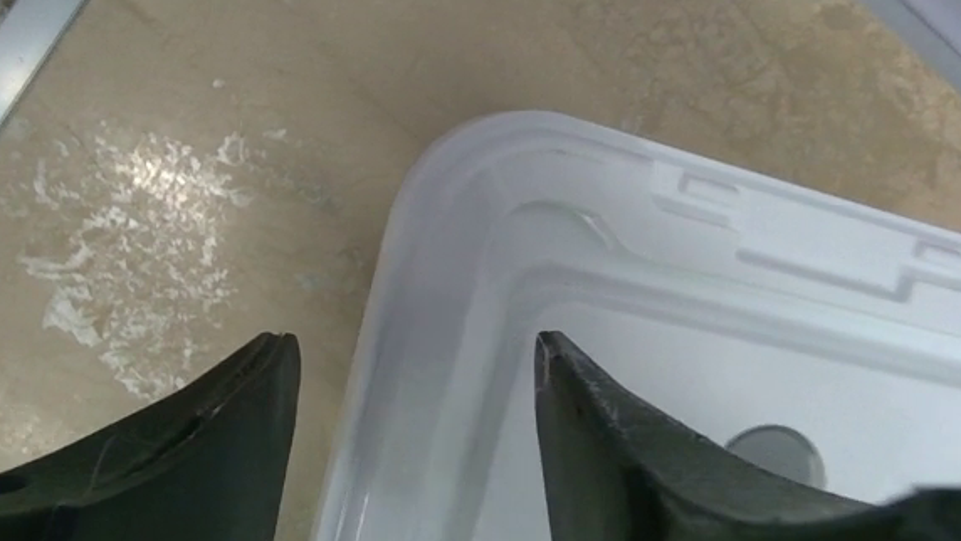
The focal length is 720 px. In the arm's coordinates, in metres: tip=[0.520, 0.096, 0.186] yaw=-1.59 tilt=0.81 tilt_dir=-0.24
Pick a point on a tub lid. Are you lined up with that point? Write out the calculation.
Tub lid: pixel (740, 269)
Where the gripper would land if it went straight down: (403, 333)
Error right in the image ≈ 0.084 m
Error up in the image ≈ 0.014 m
Image right, in the arm's axes = (cos(yaw), sin(yaw)) = (cos(-1.59), sin(-1.59)) = (-0.019, -1.000)
Image up, in the arm's axes = (-sin(yaw), cos(yaw)) = (1.000, -0.019)
Move = error right · image right + error up · image up = 0.084 · (-0.019, -1.000) + 0.014 · (1.000, -0.019) = (0.012, -0.084) m
Target = tip + move = (0.520, 0.096) + (0.012, -0.084) = (0.532, 0.012) m
Distance to move = √(0.012² + (-0.084)²) = 0.085 m
Lined up (within 0.02 m)? 0.085 ≥ 0.02, so no
